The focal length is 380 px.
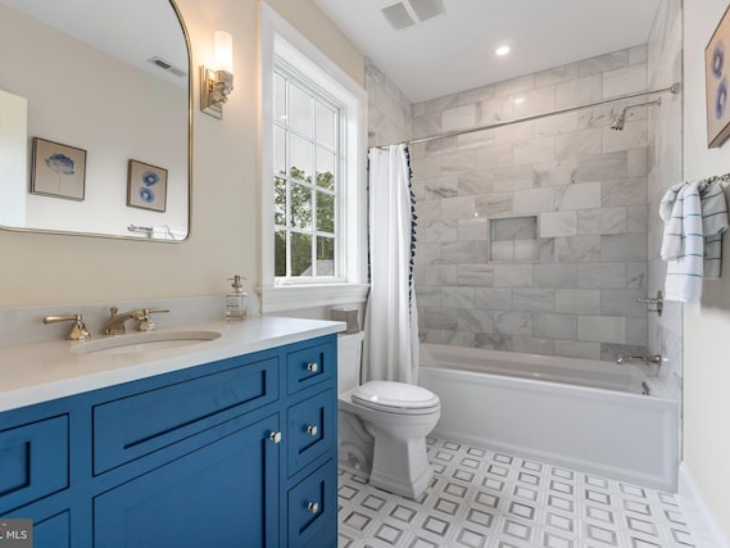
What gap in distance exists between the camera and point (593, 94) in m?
2.85

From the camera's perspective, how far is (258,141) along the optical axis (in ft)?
5.81

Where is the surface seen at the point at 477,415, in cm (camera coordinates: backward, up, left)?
(-238, -88, -70)

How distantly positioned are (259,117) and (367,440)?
174cm

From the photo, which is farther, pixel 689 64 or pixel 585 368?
pixel 585 368

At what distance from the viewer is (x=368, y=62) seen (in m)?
2.74

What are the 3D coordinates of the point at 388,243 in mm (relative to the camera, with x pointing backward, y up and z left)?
(-2558, 207, -154)

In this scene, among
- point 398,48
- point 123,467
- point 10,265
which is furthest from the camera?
point 398,48

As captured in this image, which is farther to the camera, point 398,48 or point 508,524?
point 398,48

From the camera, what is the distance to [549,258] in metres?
2.98

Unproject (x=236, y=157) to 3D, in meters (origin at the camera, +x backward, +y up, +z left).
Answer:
(-1.67, 0.52, 0.57)

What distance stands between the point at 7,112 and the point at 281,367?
1025 mm

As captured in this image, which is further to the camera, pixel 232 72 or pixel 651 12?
pixel 651 12

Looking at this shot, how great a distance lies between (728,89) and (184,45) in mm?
1926

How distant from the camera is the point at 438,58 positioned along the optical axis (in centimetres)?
276

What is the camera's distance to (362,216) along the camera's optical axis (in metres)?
2.63

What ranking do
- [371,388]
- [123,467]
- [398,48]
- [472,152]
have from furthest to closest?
[472,152], [398,48], [371,388], [123,467]

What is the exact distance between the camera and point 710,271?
1.45m

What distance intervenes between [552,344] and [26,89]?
3244 mm

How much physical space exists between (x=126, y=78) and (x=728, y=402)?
2376 mm

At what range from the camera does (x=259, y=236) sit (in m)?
1.77

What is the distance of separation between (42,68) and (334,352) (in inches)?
49.1

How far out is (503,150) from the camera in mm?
3138
